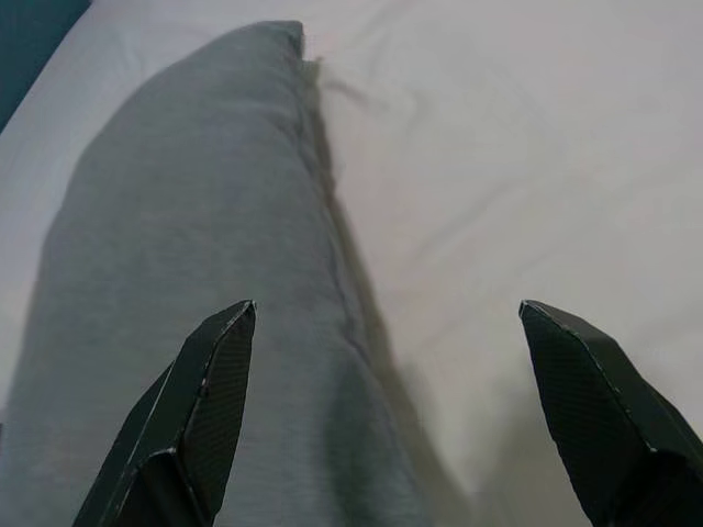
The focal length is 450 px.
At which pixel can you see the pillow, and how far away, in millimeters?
(197, 286), 203 millimeters

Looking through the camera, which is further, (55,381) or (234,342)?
(55,381)

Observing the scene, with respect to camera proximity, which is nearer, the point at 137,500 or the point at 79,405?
the point at 137,500

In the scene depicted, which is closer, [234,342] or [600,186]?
[234,342]

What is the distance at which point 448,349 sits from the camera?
22.6 cm

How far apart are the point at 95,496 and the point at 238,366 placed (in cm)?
3.5

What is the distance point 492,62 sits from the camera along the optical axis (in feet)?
1.025

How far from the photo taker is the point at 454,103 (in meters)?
0.309

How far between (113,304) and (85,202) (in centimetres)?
8.8

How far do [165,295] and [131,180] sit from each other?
3.52 inches

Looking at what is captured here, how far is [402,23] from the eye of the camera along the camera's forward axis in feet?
1.287

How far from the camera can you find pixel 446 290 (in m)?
0.242

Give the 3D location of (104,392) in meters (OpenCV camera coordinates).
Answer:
(-0.107, 0.058, 0.191)

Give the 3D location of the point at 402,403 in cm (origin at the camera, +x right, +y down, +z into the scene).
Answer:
(2.5, 7.3, 22.5)

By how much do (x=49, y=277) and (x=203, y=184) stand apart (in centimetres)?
10.0

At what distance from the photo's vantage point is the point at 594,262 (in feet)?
0.695

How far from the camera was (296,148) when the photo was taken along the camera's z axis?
0.291 m

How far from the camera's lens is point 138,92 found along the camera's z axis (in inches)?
12.83
